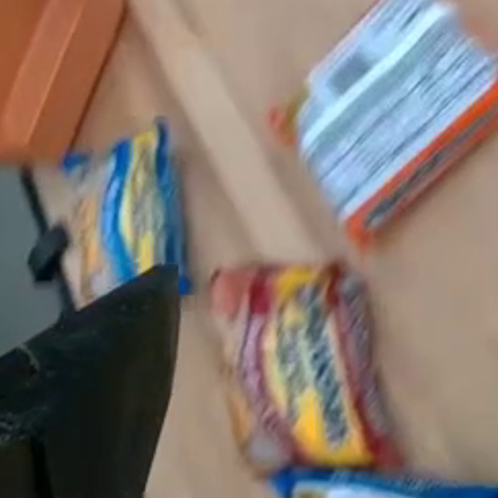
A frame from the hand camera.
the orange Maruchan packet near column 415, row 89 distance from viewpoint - 0.371 meters
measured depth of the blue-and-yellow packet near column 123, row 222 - 0.499 meters
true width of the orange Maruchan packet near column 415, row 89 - 0.124 meters
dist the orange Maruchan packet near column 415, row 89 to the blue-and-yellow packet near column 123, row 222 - 0.246 meters
